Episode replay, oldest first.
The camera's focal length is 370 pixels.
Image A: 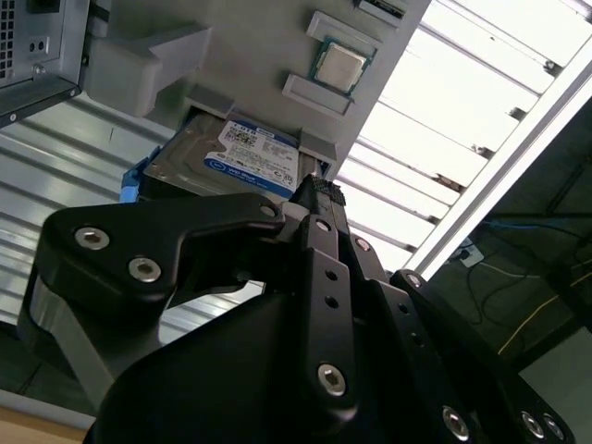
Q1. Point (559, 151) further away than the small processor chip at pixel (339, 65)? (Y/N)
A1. Y

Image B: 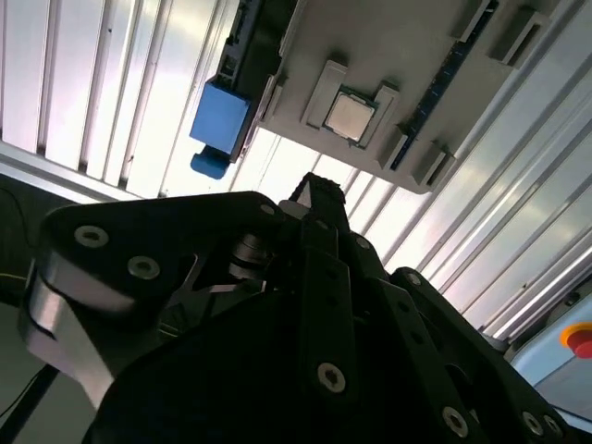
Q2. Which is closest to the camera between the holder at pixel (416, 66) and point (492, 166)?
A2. The holder at pixel (416, 66)

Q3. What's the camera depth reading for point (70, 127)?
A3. 33.7 cm

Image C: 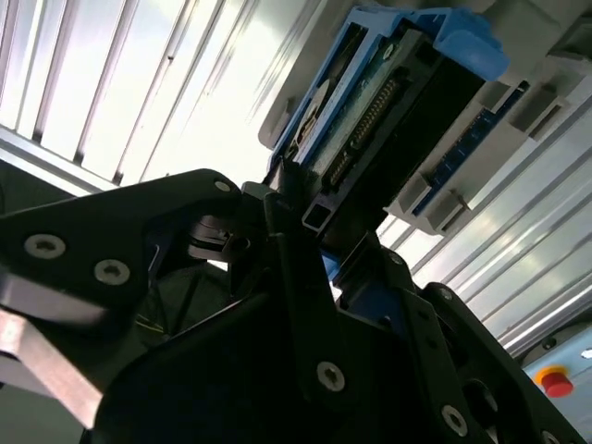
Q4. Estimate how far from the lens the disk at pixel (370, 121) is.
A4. 11.8 cm

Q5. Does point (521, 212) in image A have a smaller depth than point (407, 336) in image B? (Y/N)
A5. N

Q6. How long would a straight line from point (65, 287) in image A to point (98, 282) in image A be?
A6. 0.9 cm

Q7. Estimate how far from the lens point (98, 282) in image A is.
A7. 6.6 cm

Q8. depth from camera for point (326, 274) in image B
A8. 9.2 cm

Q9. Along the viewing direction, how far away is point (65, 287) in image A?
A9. 6.9 cm

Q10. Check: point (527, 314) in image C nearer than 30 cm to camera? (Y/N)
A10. N

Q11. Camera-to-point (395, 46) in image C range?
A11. 12.1 cm

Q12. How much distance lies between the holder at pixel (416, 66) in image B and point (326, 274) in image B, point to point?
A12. 25.4 cm

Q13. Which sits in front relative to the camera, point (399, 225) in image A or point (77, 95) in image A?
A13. Point (77, 95) in image A

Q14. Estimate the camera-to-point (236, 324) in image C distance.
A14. 7.4 cm

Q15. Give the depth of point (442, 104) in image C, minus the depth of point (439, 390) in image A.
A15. 3.8 cm

